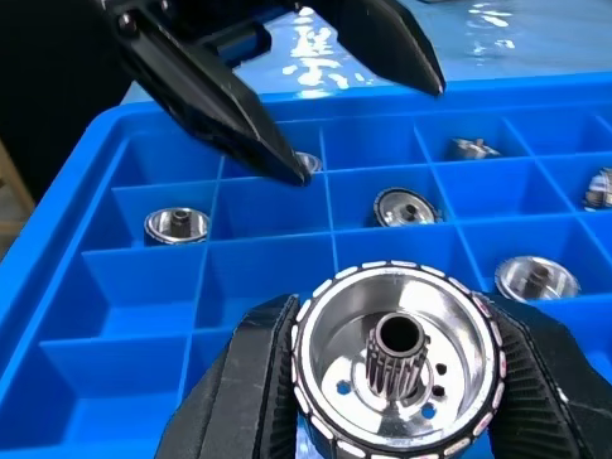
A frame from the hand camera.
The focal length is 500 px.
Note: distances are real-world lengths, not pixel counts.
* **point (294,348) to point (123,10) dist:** 123 mm.
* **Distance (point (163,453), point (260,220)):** 202 mm.
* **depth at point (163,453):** 61 mm.
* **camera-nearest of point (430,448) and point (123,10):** Point (430,448).
